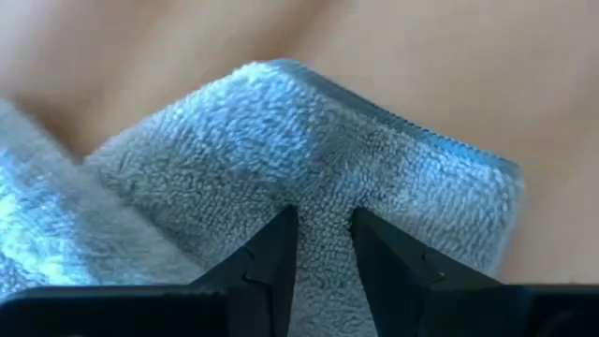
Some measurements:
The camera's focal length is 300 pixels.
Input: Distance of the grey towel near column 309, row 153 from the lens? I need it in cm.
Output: roughly 10.3 cm
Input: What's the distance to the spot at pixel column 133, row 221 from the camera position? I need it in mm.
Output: roughly 103 mm
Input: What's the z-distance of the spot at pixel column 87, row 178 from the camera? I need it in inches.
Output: roughly 4.1 in
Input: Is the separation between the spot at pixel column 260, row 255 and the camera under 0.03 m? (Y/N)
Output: N
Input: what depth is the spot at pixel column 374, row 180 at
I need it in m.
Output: roughly 0.104 m
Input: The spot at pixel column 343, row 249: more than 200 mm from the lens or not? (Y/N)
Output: N
